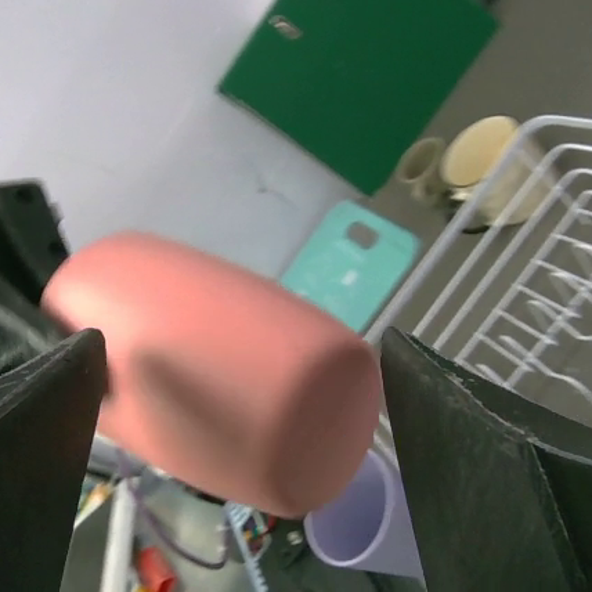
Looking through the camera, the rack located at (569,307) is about 0.47 m away.
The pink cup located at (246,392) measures 0.06 m across.
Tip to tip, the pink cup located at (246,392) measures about 0.11 m.
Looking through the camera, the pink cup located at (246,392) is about 0.13 m away.
